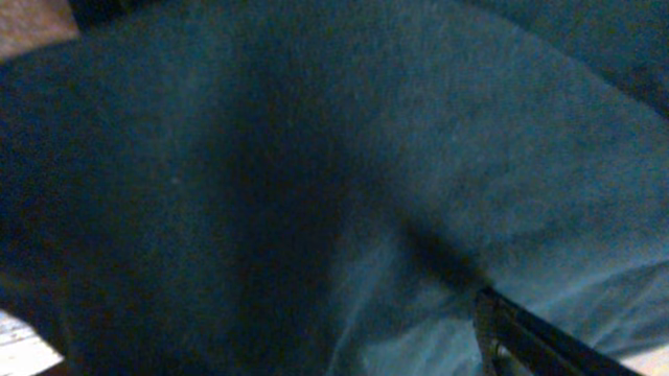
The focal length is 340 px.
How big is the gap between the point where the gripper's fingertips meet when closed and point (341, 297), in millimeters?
11

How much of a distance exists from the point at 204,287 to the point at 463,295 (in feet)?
0.282

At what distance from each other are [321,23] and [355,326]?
91 mm

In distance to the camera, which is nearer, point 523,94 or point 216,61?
point 216,61

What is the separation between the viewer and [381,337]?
4.61 inches

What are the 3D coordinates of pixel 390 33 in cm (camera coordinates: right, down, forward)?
(1.4, -3.9, 8.5)

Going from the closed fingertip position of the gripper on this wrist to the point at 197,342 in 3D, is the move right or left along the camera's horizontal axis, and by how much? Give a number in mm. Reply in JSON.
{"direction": "left", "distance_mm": 39}

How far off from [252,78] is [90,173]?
0.148 ft

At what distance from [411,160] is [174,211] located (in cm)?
6.6

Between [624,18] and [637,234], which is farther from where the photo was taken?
[637,234]

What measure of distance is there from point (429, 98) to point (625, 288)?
130 mm

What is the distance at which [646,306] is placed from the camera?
0.149 metres

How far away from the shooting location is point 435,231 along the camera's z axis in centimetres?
11.0

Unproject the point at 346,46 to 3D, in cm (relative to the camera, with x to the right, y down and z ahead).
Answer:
(0.3, -3.5, 8.4)

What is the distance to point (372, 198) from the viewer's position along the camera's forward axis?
100 mm

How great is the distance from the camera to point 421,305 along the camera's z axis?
0.384 feet

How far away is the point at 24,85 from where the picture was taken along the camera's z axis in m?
0.071

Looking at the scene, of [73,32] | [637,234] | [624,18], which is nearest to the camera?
[73,32]

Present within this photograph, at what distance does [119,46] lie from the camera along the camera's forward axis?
0.238 feet

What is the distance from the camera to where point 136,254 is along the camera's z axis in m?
0.087

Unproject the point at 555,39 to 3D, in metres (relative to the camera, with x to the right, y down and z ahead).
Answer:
(0.065, -0.044, 0.099)

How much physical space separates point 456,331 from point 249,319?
0.249ft

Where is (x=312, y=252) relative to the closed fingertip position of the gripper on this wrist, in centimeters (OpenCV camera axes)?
(-0.6, -1.5, 0.4)

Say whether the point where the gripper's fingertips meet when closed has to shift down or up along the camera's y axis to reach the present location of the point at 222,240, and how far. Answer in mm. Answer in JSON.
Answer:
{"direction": "up", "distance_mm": 19}

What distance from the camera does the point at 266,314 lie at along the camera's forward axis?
0.334 ft

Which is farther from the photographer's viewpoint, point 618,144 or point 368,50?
point 618,144

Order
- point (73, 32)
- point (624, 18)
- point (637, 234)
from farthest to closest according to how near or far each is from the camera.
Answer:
point (637, 234) > point (624, 18) > point (73, 32)
